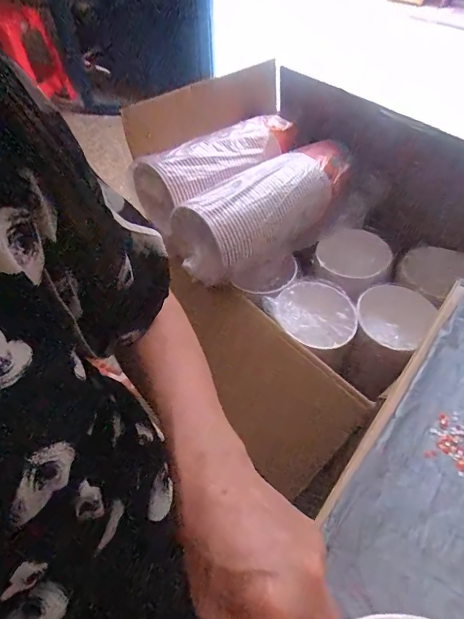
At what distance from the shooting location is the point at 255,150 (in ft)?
2.675

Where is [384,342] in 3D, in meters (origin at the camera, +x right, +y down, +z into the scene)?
(0.288, 0.063, 0.713)

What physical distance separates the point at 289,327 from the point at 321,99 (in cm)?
53.6

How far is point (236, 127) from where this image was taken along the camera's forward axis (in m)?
0.842

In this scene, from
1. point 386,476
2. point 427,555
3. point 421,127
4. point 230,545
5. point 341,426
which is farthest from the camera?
point 421,127

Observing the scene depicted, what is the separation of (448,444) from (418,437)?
3.0 cm

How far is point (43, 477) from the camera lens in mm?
241

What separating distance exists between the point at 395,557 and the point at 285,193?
0.607 metres

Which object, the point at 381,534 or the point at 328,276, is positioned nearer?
the point at 381,534

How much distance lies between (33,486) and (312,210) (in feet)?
2.357

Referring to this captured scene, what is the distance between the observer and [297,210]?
814 millimetres

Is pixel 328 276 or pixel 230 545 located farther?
pixel 328 276

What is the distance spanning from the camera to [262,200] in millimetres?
727

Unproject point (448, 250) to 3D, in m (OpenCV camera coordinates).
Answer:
(0.487, -0.133, 0.850)

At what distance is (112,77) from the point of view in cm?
65.0

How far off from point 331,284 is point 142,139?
0.529 metres

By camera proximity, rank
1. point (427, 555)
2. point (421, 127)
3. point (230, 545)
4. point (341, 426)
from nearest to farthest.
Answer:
point (230, 545) → point (427, 555) → point (341, 426) → point (421, 127)

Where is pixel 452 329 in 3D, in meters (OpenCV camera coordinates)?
(0.282, 0.026, 0.482)

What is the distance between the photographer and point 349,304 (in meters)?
0.772

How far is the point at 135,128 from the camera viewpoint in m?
0.839

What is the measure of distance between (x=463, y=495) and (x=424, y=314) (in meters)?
0.588

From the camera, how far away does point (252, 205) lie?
722mm
